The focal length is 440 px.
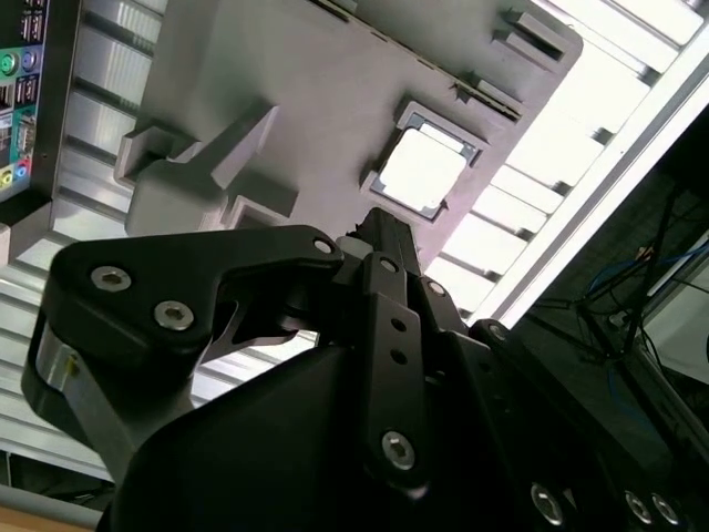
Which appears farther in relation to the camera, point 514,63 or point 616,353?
point 616,353

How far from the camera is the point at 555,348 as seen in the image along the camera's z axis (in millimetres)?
1439

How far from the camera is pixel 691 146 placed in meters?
1.059

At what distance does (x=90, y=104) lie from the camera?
10.79 inches

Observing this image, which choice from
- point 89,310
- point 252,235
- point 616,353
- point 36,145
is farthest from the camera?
point 616,353

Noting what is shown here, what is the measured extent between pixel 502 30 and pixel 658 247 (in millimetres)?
1100

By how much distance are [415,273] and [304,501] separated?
3.33 inches

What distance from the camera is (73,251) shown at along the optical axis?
0.077m

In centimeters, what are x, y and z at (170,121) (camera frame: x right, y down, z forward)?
(-11.5, -8.8, 27.3)

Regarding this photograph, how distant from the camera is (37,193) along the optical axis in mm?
286

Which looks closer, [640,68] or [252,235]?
[252,235]

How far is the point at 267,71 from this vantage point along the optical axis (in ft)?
0.840

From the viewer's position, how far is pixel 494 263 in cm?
32.7

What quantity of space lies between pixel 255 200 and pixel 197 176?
0.347 ft

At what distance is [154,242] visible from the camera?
0.089 metres

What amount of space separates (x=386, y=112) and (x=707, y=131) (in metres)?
1.150

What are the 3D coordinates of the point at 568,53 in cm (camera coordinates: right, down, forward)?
(11.2, -10.8, 22.5)

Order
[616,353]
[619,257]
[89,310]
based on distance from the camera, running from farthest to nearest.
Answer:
[619,257] > [616,353] > [89,310]

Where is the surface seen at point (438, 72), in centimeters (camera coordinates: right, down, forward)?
(4.9, -11.0, 25.4)

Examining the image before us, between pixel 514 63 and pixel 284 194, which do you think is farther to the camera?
pixel 284 194

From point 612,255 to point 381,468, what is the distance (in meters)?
1.400

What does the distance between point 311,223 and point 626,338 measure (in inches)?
39.93

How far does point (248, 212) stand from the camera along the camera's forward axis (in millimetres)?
298
